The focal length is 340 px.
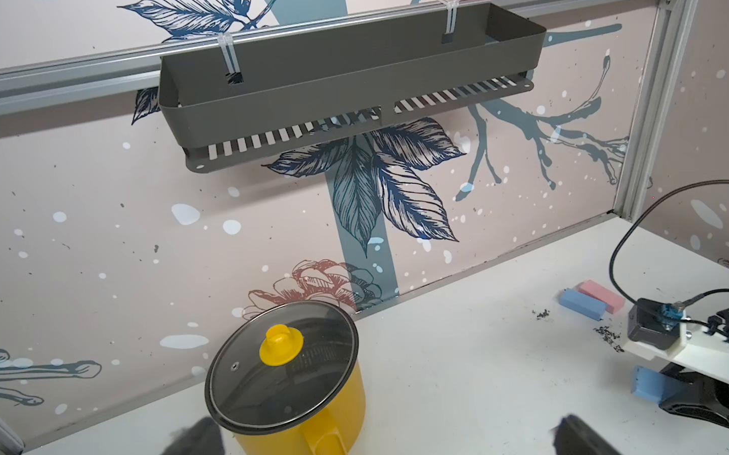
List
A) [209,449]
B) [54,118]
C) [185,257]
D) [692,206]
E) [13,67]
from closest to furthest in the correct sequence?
[209,449]
[13,67]
[54,118]
[185,257]
[692,206]

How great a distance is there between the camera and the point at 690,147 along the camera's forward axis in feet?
1.991

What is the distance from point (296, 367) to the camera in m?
0.368

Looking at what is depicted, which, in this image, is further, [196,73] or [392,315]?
[392,315]

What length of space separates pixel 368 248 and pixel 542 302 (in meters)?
0.310

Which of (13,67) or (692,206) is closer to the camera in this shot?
(13,67)

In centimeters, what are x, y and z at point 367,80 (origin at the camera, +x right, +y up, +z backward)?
(0.4, 13.0, -32.7)

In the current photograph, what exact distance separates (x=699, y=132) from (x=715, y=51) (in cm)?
12.6

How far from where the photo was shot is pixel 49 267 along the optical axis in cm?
45.9

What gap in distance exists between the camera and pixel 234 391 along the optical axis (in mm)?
363

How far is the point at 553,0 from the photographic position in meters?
0.493

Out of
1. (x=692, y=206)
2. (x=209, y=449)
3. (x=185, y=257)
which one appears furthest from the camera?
(x=692, y=206)

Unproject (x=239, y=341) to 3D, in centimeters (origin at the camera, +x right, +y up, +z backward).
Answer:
(-15.1, -13.1, -42.1)

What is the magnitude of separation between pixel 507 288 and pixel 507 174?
203mm

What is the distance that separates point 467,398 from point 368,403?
134mm

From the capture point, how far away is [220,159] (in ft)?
1.109

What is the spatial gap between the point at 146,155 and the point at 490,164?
21.11 inches

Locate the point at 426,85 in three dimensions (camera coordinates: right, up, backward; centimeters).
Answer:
(6.5, 13.6, -35.1)

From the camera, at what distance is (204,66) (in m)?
0.383

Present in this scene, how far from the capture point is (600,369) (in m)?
0.434

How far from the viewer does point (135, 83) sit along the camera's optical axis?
37.7 centimetres

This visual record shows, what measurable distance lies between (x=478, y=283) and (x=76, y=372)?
652 mm
